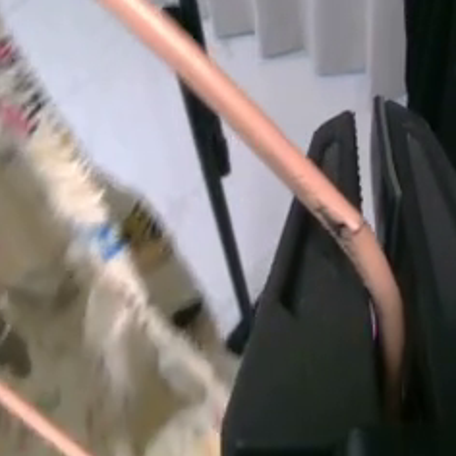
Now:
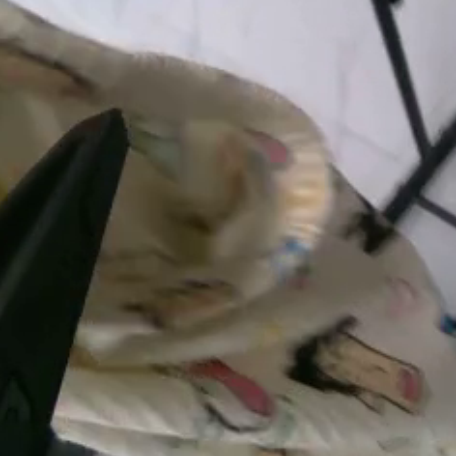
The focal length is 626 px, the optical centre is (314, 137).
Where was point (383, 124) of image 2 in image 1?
[207, 283]
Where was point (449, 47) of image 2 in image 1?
[271, 211]
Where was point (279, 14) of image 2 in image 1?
[109, 170]
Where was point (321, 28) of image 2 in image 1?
[151, 186]
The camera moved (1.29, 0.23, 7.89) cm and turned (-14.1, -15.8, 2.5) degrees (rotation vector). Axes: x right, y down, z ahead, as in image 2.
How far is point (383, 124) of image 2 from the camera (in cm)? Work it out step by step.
Same point in image 1: (207, 283)
Lens distortion: small
With the camera's turn undone = (207, 283) rotated by (14.1, 15.8, -2.5) degrees = (385, 126)
Disparity in x = 385 - 383 = 2 px, too small to triangulate
Depth ≈ 128.0 cm
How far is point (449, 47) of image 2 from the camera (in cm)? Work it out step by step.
Same point in image 1: (271, 211)
Lens distortion: small
With the camera's turn undone = (271, 211) rotated by (14.1, 15.8, -2.5) degrees = (446, 53)
Disparity in y = 53 - 47 = 6 px, too small to triangulate
Depth ≈ 132.7 cm
